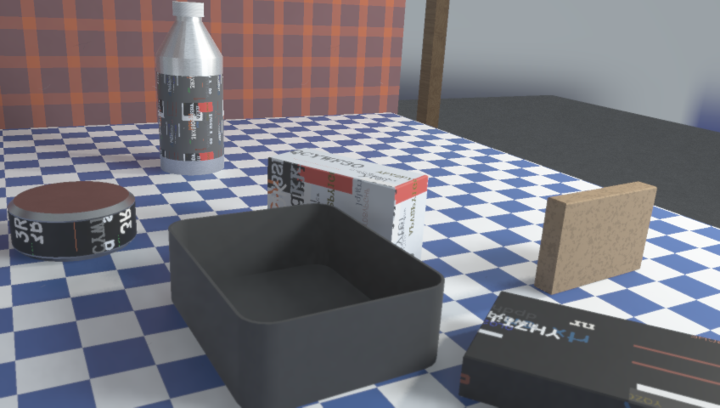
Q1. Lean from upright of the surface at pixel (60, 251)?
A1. About 0 deg.

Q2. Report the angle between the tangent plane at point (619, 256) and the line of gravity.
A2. About 0 deg.

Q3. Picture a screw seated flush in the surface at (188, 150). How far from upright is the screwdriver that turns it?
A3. About 90 deg.

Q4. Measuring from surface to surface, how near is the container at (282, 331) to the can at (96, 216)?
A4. About 7.7 centimetres.

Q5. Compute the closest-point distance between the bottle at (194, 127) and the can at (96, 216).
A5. About 14.6 centimetres.

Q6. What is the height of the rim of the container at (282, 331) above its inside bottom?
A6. About 4.5 centimetres.

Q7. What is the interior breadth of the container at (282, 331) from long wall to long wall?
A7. About 11.1 centimetres.

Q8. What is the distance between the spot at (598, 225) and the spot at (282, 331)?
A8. About 25.3 centimetres.

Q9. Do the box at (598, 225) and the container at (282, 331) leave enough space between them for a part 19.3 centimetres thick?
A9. No.

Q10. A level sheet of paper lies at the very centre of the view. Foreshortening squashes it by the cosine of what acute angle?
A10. About 72 deg.

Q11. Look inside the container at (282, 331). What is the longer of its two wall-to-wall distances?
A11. About 14.2 centimetres.

